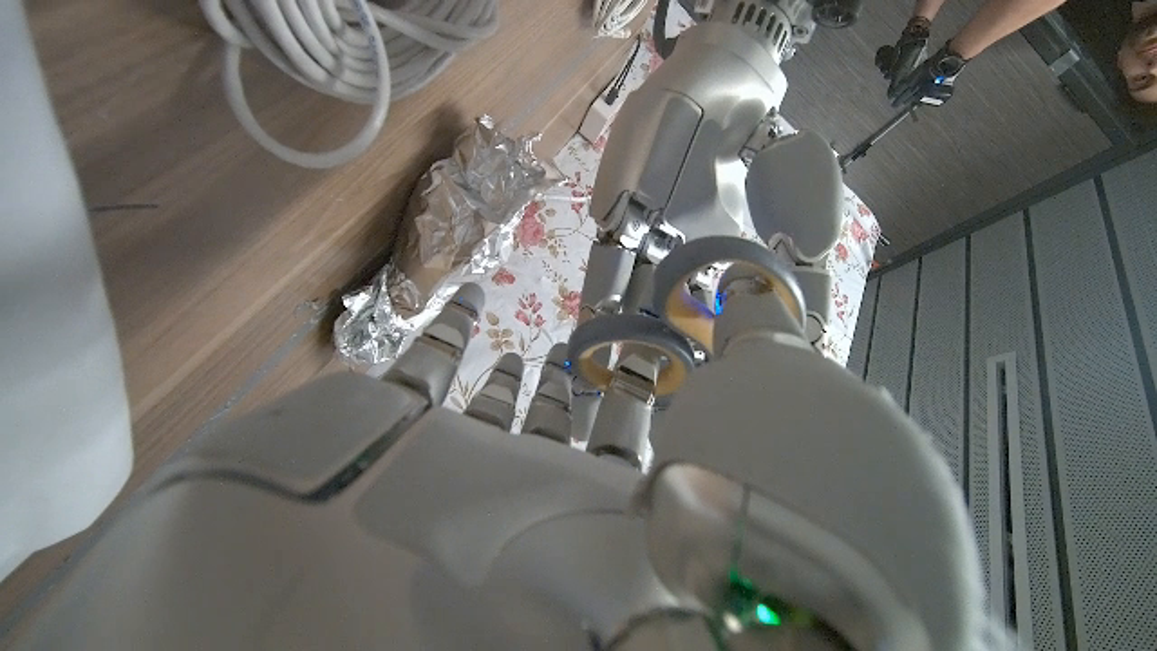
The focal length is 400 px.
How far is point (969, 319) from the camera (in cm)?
162.2
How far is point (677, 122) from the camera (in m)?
0.184
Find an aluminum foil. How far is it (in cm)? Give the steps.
Pixel: (476, 190)
Edge pixels: (365, 363), (519, 137)
Size in pixels = √((519 − 365)² + (363 − 137)²) = 273 px
Real size ≈ 25.0 cm
Distance = focal length × real size ÷ size in pixels = 400 × 25.0 ÷ 273 = 36.6 cm
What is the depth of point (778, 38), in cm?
19.2
